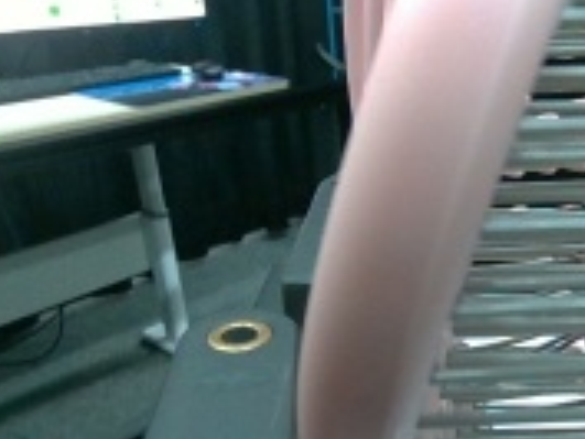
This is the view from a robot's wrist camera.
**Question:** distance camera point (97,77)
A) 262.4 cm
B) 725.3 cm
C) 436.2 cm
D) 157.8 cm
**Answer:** D

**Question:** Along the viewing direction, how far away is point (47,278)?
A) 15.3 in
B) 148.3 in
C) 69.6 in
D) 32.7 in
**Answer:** C

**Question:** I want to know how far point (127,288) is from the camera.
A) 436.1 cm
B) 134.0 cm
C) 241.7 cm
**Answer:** C

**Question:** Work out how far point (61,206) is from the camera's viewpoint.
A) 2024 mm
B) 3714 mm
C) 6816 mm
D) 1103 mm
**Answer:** A

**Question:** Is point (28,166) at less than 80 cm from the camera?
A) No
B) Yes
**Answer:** A

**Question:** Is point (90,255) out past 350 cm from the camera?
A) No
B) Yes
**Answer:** A

